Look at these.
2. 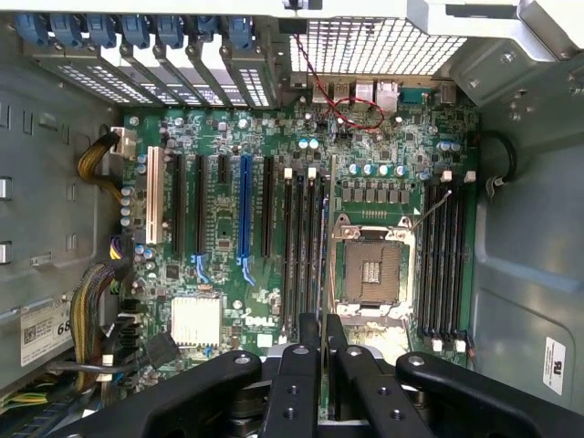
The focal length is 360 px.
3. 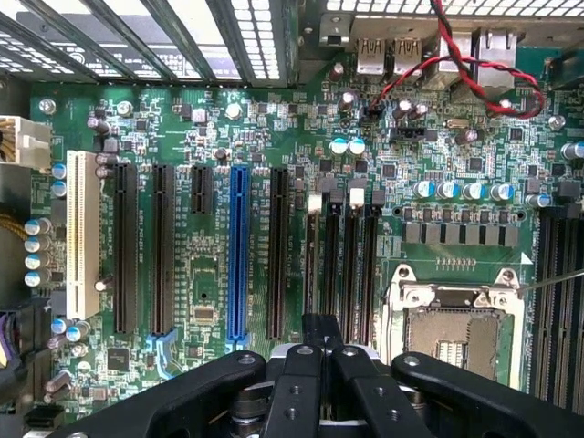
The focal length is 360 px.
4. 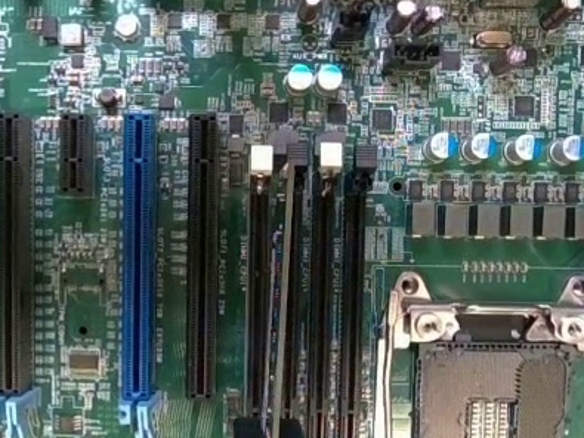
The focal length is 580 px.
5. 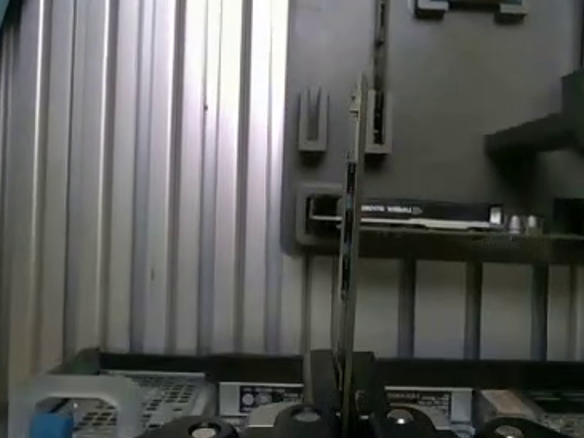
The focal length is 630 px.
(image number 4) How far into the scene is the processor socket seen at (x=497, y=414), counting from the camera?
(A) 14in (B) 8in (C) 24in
B
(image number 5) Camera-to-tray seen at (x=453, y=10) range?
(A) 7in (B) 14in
B
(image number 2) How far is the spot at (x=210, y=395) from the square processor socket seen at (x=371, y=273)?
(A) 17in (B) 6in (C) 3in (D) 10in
D
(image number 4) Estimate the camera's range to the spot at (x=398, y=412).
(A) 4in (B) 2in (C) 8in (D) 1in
C
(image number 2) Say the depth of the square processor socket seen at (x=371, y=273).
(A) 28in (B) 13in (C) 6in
B
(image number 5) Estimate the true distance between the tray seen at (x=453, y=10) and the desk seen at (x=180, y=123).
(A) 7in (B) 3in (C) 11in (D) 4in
A
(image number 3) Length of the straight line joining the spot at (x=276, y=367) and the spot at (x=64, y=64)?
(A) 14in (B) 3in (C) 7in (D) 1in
C
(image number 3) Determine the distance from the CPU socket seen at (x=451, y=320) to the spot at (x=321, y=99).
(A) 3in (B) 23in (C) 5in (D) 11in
C
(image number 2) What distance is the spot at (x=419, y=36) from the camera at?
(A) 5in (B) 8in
B
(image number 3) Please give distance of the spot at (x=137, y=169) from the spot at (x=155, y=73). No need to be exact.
2in
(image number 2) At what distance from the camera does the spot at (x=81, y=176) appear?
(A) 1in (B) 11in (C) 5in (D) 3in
B
